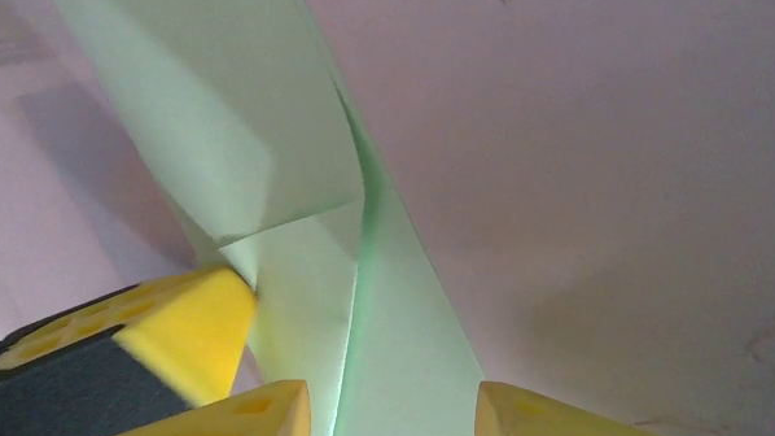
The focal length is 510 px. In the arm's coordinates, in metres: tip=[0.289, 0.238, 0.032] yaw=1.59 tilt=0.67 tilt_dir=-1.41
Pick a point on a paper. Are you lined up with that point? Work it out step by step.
Paper: pixel (183, 3)
Spot straight below the gripper: (454, 341)
Error right in the picture ~ -0.077 m
Error up in the picture ~ 0.059 m
Picture right, in the arm's axes = (cos(yaw), sin(yaw)) = (cos(1.59), sin(1.59)) = (-0.019, 1.000)
Picture up, in the arm's axes = (-sin(yaw), cos(yaw)) = (-1.000, -0.019)
Move = error right * picture right + error up * picture up = -0.077 * (-0.019, 1.000) + 0.059 * (-1.000, -0.019) = (-0.058, -0.078) m
Target = tip + move = (0.289, 0.238) + (-0.058, -0.078) = (0.231, 0.160) m
Distance to move = sqrt((-0.058)**2 + (-0.078)**2) = 0.097 m
Lined up (within 0.02 m)? 0.097 >= 0.02, so no
